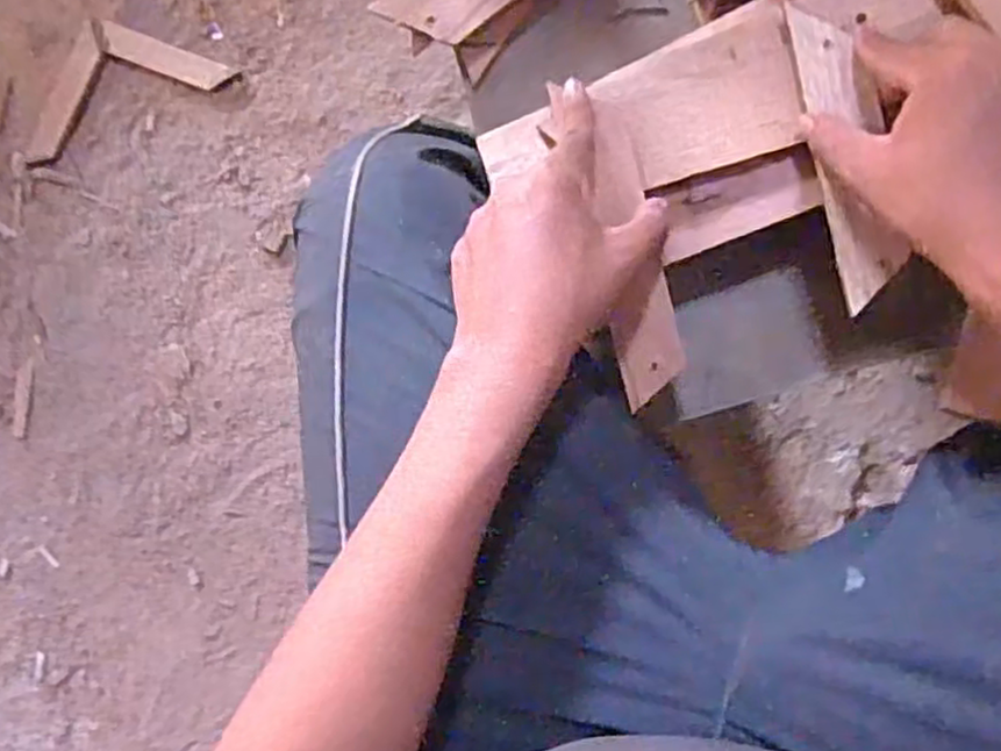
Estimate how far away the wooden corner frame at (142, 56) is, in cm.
102.3
